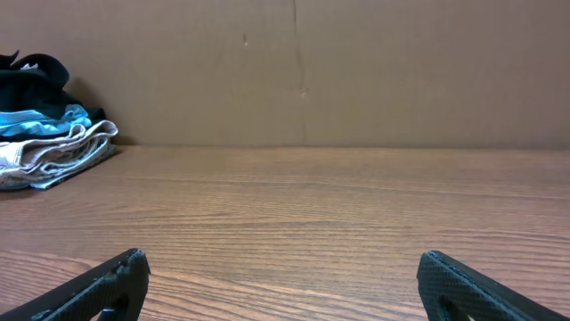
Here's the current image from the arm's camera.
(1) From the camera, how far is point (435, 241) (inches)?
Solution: 13.8
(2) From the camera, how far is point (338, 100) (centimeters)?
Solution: 57.4
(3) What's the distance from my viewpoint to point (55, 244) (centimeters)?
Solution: 41.2
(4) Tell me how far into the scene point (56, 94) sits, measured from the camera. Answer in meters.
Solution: 0.591
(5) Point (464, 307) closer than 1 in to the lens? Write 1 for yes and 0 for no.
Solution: 0
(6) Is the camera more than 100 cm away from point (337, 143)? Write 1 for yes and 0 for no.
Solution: 0
